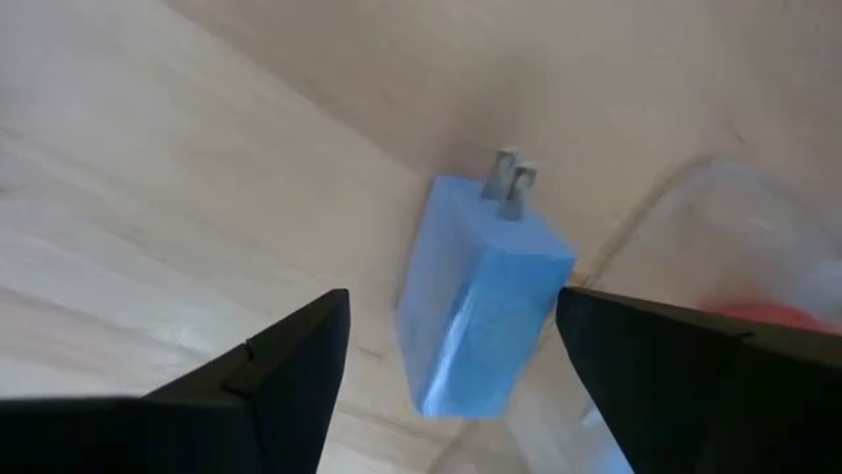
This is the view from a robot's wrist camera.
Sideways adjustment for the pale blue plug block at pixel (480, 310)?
Right: 0.4cm.
